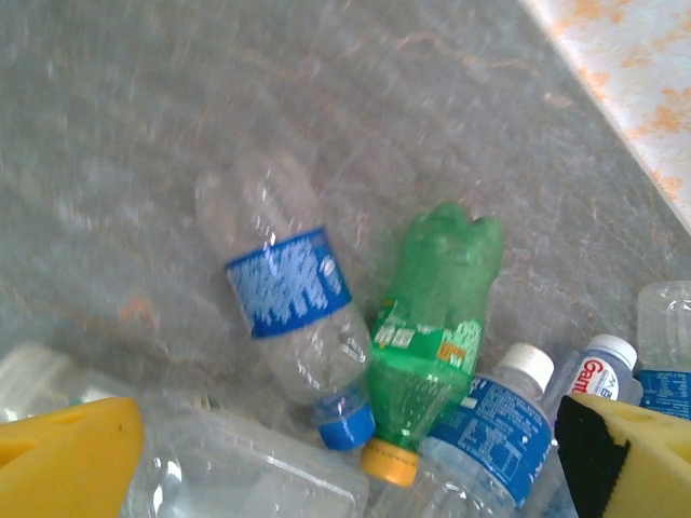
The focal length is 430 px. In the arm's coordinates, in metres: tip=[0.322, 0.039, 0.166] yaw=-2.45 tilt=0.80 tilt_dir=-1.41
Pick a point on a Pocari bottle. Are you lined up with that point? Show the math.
Pocari bottle: at (257, 209)
Going straight down, the gripper lands at: (219, 381)
Gap right in the image ≈ 0.004 m
Gap up in the image ≈ 0.080 m
Image right, in the arm's axes = (cos(yaw), sin(yaw)) = (cos(-2.45), sin(-2.45)) = (-0.770, -0.638)
Image up, in the arm's axes = (-sin(yaw), cos(yaw)) = (0.638, -0.770)
Move = gap right · image right + gap up · image up = 0.004 · (-0.770, -0.638) + 0.080 · (0.638, -0.770) = (0.048, -0.064) m
New position = tip + move = (0.322, 0.039) + (0.048, -0.064) = (0.370, -0.025) m
Length of the move = √(0.048² + (-0.064)²) = 0.080 m
Lined up (within 0.02 m)? 0.080 ≥ 0.02, so no
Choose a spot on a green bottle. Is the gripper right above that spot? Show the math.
Green bottle: at (428, 331)
Going straight down, the gripper lands at: (219, 381)
Gap right in the image ≈ 0.095 m
Gap up in the image ≈ 0.024 m
Image right, in the arm's axes = (cos(yaw), sin(yaw)) = (cos(-2.45), sin(-2.45)) = (-0.770, -0.638)
Image up, in the arm's axes = (-sin(yaw), cos(yaw)) = (0.638, -0.770)
Move = gap right · image right + gap up · image up = 0.095 · (-0.770, -0.638) + 0.024 · (0.638, -0.770) = (-0.058, -0.079) m
New position = tip + move = (0.322, 0.039) + (-0.058, -0.079) = (0.264, -0.040) m
Length of the move = √((-0.058)² + (-0.079)²) = 0.098 m
Lined up (within 0.02 m)? 0.098 ≥ 0.02, so no
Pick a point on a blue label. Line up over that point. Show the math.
Blue label: at (288, 283)
Going straight down, the gripper lands at: (219, 381)
Gap right in the image ≈ 0.020 m
Gap up in the image ≈ 0.046 m
Image right, in the arm's axes = (cos(yaw), sin(yaw)) = (cos(-2.45), sin(-2.45)) = (-0.770, -0.638)
Image up, in the arm's axes = (-sin(yaw), cos(yaw)) = (0.638, -0.770)
Move = gap right · image right + gap up · image up = 0.020 · (-0.770, -0.638) + 0.046 · (0.638, -0.770) = (0.014, -0.048) m
New position = tip + move = (0.322, 0.039) + (0.014, -0.048) = (0.336, -0.009) m
Length of the move = √(0.014² + (-0.048)²) = 0.050 m
Lined up already (within 0.02 m)? 0.050 ≥ 0.02, so no
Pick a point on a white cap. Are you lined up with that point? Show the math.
White cap: at (524, 356)
Going straight down, the gripper lands at: (219, 381)
Gap right in the image ≈ 0.180 m
Gap up in the image ≈ 0.009 m
Image right, in the arm's axes = (cos(yaw), sin(yaw)) = (cos(-2.45), sin(-2.45)) = (-0.770, -0.638)
Image up, in the arm's axes = (-sin(yaw), cos(yaw)) = (0.638, -0.770)
Move = gap right · image right + gap up · image up = 0.180 · (-0.770, -0.638) + 0.009 · (0.638, -0.770) = (-0.133, -0.122) m
New position = tip + move = (0.322, 0.039) + (-0.133, -0.122) = (0.189, -0.083) m
Length of the move = √((-0.133)² + (-0.122)²) = 0.180 m
Lined up (within 0.02 m)? 0.180 ≥ 0.02, so no
